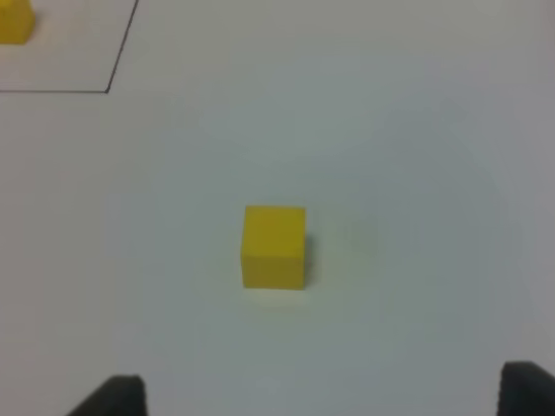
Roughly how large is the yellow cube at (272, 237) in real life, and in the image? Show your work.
True size ~ 5.3 cm
Edge pixels: (272, 287), (273, 206)
Apparent size = sqrt((273 - 272)**2 + (287 - 206)**2) = 81 px
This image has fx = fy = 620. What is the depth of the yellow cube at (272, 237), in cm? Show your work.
Depth = focal length * true size / apparent size = 620 * 5.3 / 81 = 40.6 cm
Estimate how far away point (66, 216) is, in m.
0.44
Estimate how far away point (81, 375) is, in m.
0.37
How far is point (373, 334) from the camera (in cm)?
38.7
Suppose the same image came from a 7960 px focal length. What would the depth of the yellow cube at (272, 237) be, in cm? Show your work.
Depth = focal length * true size / apparent size = 7960 * 5.3 / 81 = 520.8 cm
